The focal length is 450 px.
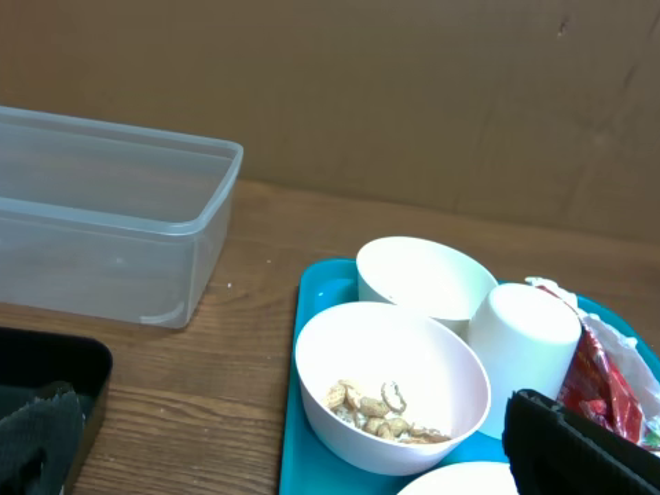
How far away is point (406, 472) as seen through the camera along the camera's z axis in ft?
0.812

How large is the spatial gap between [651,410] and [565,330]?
2.60 inches

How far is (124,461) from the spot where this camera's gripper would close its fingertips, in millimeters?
201

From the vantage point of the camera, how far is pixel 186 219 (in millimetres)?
465

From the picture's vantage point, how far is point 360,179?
2.026ft

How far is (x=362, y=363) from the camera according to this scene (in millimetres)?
315

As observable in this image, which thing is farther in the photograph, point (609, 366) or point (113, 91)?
point (113, 91)

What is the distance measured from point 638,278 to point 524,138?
0.214m

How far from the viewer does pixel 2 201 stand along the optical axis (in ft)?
0.904

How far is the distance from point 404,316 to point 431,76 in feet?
1.158

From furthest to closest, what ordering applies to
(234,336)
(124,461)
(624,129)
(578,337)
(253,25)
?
(624,129) > (253,25) > (234,336) > (578,337) > (124,461)

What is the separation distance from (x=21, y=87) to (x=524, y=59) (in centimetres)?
64.0

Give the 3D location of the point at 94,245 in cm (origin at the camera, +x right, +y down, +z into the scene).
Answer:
(-16.0, -0.1, 29.1)

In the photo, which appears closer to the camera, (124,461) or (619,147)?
(124,461)

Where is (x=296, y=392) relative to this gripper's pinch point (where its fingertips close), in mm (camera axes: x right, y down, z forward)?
(-14, 60, 195)

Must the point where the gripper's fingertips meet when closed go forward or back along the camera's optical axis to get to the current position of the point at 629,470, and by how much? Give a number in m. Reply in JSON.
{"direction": "back", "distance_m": 0.029}

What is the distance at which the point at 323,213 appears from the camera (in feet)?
1.857

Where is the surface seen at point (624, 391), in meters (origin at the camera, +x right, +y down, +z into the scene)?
(0.180, 0.088, 0.285)

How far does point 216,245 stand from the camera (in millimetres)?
384

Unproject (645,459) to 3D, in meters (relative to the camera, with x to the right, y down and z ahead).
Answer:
(0.045, 0.031, 0.068)

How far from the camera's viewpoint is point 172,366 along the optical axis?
0.307 meters

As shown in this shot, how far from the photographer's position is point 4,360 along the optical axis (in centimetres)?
25.7

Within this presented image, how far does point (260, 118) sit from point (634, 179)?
0.497m

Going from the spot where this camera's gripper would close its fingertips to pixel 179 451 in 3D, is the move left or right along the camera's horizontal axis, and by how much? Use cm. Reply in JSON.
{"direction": "left", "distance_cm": 8.0}

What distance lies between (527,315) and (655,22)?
444 mm

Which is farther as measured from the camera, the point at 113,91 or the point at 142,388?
the point at 113,91

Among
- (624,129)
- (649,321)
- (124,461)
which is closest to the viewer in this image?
(124,461)
